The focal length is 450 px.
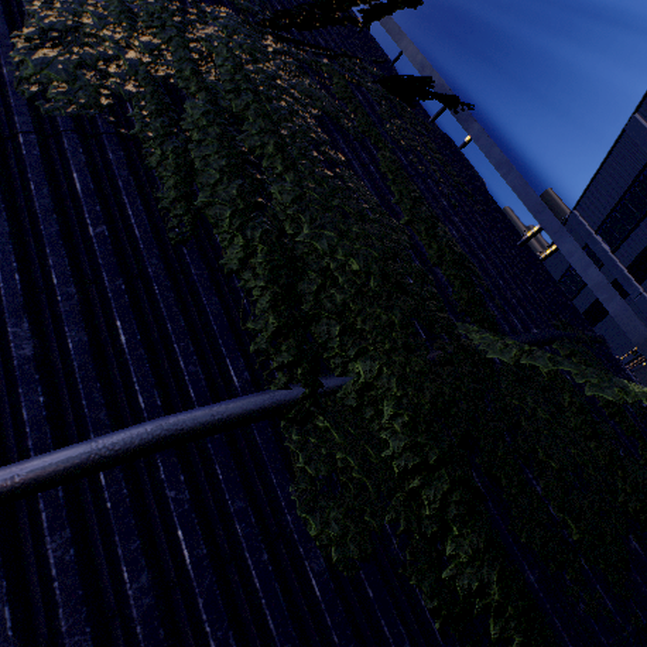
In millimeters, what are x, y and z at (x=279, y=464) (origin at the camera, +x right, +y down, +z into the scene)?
(-173, 569, 1826)

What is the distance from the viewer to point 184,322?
2.06 metres

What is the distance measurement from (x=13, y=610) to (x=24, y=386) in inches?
28.9

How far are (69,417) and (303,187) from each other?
5.71 feet

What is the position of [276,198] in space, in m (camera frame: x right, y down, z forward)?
(-0.26, -0.71, 2.66)

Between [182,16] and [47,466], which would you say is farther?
[182,16]

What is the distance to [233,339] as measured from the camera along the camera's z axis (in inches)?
82.5

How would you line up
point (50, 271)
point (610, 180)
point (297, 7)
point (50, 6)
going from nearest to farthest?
point (50, 271) < point (50, 6) < point (297, 7) < point (610, 180)

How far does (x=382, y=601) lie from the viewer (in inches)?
64.9

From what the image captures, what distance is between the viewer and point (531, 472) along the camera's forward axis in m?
2.28

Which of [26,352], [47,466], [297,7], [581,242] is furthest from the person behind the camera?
[581,242]

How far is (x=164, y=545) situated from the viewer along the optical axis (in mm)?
1547

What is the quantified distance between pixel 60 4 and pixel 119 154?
1.29 meters

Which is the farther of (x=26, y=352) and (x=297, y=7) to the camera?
(x=297, y=7)

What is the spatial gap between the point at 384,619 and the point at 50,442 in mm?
1355

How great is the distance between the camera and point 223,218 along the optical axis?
246cm

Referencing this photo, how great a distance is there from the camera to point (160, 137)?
2.65 meters

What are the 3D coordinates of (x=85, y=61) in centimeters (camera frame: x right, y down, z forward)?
(-134, -148, 275)

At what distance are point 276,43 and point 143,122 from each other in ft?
6.01

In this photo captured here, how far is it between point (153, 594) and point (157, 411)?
62cm

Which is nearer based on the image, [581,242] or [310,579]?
[310,579]

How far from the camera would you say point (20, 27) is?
2.86 meters

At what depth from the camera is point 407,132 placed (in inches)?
176
